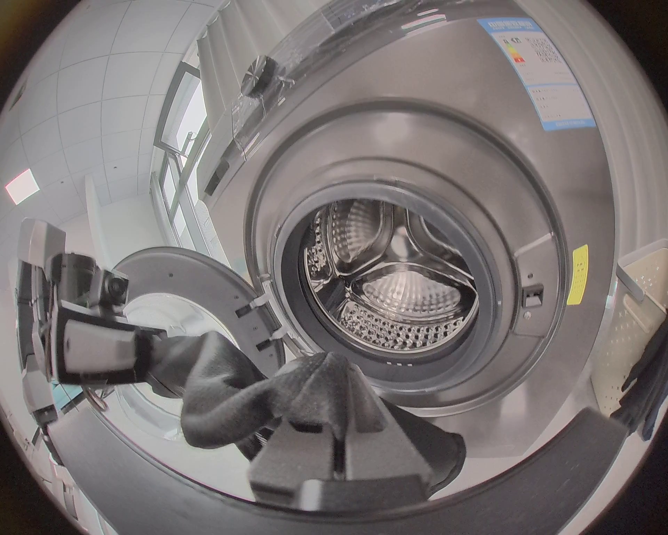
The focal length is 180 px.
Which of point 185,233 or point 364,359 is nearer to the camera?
point 364,359

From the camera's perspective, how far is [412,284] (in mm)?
477

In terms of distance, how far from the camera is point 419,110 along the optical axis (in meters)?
0.106

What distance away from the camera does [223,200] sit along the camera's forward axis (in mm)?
287

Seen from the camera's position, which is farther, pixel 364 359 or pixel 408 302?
pixel 408 302

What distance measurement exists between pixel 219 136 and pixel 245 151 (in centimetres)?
9.0

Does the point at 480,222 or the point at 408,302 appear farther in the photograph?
the point at 408,302

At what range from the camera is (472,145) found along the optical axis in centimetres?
9.9

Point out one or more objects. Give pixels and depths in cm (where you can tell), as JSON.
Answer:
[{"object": "drum", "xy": [390, 278], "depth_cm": 50.8}, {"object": "garment", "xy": [223, 390]}]

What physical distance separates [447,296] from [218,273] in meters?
0.528

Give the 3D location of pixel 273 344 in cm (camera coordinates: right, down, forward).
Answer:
(-11.5, 14.7, 31.7)

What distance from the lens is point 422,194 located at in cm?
13.6

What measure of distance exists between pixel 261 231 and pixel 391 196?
0.688 ft

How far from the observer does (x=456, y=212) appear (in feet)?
0.417

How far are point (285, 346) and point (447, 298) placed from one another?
424mm

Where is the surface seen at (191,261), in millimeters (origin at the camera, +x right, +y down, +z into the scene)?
(-246, -9, 261)

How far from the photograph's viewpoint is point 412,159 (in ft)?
0.435

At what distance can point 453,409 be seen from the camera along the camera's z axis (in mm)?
198
